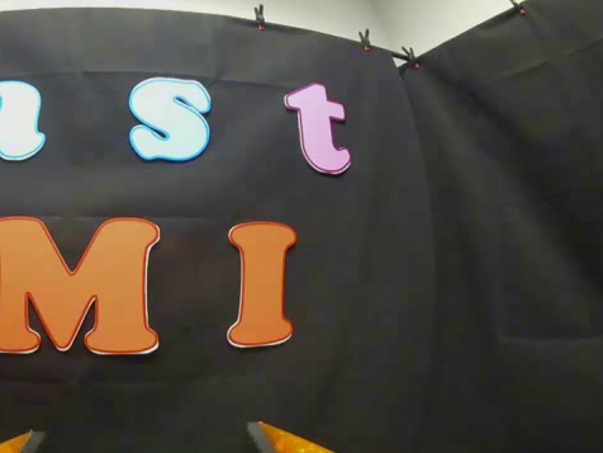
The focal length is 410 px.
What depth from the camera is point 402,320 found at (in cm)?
111.3

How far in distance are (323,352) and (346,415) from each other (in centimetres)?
22.4

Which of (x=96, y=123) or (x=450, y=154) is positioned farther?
(x=450, y=154)

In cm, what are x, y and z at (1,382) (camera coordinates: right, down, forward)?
(-58.2, 37.0, 60.4)

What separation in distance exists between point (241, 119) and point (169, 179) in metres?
0.27

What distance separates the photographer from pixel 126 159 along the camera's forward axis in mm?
825

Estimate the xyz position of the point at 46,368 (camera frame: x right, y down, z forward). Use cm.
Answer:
(-49.5, 33.3, 65.5)

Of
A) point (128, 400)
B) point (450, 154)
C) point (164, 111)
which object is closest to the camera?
point (128, 400)

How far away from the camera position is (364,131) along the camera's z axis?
3.955ft

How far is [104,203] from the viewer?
0.78m

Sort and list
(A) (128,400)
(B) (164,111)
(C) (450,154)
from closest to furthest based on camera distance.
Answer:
(A) (128,400)
(B) (164,111)
(C) (450,154)

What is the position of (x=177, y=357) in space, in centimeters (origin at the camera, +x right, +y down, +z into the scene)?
(-24.9, 31.8, 79.6)

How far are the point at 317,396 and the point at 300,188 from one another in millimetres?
591

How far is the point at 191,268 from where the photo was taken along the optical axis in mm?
845

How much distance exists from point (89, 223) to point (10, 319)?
0.927 ft

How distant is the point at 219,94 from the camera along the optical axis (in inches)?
38.57

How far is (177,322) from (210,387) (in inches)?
7.38

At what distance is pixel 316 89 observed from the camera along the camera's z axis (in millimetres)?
1148

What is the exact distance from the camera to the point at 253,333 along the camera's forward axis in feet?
2.92

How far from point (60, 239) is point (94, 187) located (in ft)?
0.49

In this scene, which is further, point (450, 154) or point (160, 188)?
point (450, 154)

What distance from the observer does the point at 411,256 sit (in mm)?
1175

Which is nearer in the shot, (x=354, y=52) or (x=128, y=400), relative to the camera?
(x=128, y=400)
